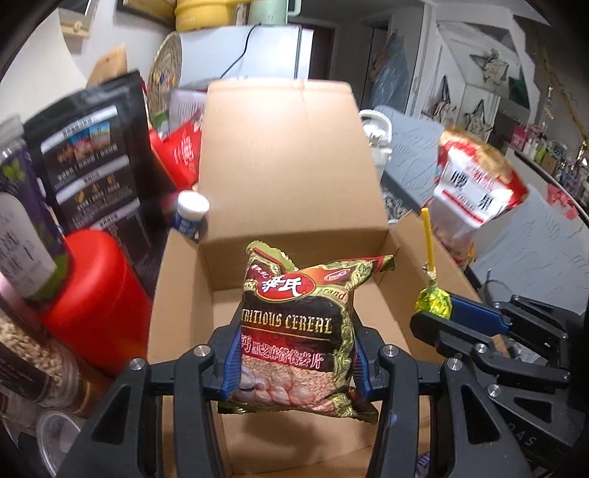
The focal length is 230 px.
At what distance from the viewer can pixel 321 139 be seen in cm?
27.1

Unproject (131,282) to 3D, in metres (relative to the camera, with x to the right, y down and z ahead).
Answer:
(-0.132, 0.028, 0.150)

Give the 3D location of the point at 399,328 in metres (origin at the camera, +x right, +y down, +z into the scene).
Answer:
(0.140, 0.105, 0.262)

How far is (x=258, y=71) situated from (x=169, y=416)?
92.4 centimetres

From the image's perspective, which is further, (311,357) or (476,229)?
(476,229)

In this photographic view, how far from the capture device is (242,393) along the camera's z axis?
8.4cm

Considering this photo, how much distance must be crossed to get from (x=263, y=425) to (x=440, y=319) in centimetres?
18.9

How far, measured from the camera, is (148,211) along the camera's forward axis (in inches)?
8.27

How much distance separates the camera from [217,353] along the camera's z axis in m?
0.077

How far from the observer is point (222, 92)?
0.257 metres

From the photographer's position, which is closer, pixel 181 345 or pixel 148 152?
pixel 181 345

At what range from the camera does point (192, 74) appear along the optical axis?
580 millimetres

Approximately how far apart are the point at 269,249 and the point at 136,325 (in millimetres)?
136

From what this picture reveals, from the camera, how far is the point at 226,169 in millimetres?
240

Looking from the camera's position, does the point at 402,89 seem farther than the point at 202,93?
Yes

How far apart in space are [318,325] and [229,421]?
0.617 feet

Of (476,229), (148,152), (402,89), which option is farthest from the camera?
(402,89)

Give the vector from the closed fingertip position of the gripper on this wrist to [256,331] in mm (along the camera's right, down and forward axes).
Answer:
(-15, -1, -45)

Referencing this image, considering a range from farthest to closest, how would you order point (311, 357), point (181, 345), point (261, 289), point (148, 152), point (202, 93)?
point (202, 93) > point (148, 152) > point (181, 345) > point (261, 289) > point (311, 357)

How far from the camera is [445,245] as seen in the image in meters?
0.295

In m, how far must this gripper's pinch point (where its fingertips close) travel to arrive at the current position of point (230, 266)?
0.146

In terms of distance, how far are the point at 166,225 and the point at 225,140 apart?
12.4 cm

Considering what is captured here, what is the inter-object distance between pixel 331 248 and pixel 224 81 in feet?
0.976

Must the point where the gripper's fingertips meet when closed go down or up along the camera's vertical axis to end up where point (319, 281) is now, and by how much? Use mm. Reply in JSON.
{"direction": "up", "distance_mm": 22}

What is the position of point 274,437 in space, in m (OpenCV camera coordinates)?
(-0.019, 0.185, 0.164)

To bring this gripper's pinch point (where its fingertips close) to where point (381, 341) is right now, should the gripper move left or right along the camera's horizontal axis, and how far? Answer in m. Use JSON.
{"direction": "right", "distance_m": 0.037}

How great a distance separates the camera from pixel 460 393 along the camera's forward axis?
1.83 inches
